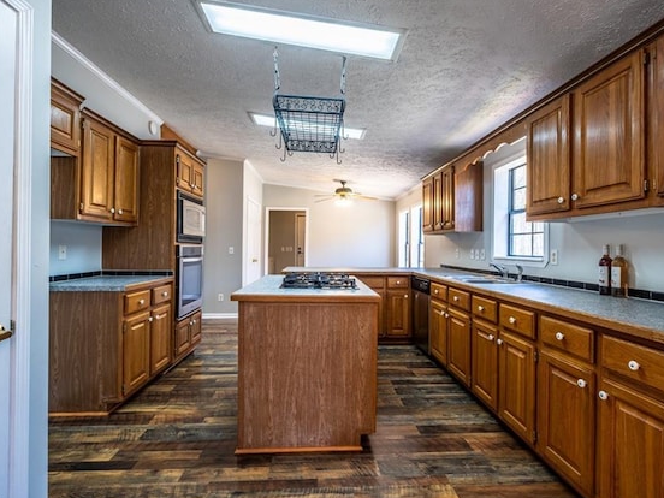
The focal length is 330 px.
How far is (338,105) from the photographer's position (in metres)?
2.04

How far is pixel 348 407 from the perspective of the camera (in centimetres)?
198

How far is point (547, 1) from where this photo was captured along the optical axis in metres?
1.53

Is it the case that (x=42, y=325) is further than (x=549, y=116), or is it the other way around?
(x=549, y=116)

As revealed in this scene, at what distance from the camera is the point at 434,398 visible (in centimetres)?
268

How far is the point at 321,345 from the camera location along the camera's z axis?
6.45 ft

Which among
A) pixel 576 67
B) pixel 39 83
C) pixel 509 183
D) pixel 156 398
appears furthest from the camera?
pixel 509 183

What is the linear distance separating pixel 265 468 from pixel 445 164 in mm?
3721

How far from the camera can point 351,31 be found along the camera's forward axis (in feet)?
6.59

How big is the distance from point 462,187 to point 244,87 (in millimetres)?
2413

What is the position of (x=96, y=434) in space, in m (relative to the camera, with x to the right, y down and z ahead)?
(-1.50, 1.19, 2.13)

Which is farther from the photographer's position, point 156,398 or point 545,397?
point 156,398

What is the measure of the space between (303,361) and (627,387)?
1475 mm

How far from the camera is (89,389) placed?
7.80ft

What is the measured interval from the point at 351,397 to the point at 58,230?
2497 mm

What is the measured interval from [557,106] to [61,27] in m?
3.29

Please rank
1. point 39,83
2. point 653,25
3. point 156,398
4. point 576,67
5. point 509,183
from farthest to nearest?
point 509,183 → point 156,398 → point 576,67 → point 653,25 → point 39,83

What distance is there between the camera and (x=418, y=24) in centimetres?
181

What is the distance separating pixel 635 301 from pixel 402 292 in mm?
2537

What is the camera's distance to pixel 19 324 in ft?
3.80

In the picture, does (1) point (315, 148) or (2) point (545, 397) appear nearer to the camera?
(2) point (545, 397)

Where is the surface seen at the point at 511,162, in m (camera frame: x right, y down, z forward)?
(1.71, -0.82, 3.19)

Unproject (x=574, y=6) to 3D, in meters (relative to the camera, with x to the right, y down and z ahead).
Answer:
(1.11, -1.11, 1.54)
